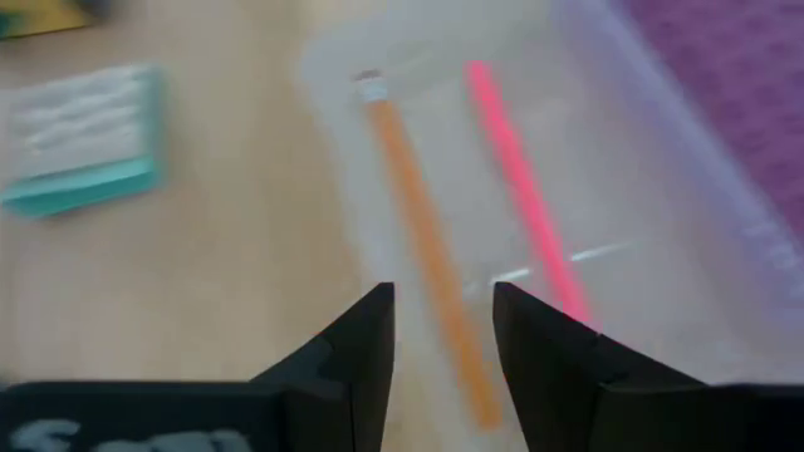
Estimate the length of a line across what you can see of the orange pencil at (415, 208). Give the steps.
True span ≈ 18.5 cm
Edge pixels: (367, 72), (494, 427)
Apparent span = √((494 − 367)² + (427 − 72)²) = 377 px
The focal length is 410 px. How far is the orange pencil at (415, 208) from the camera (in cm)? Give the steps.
Depth = focal length × true span / apparent span = 410 × 18.5 / 377 = 20.1 cm
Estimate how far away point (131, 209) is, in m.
0.22
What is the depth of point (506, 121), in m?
0.20
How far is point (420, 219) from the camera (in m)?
0.20
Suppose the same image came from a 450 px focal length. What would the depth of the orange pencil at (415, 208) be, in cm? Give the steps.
Depth = focal length × true span / apparent span = 450 × 18.5 / 377 = 22.1 cm
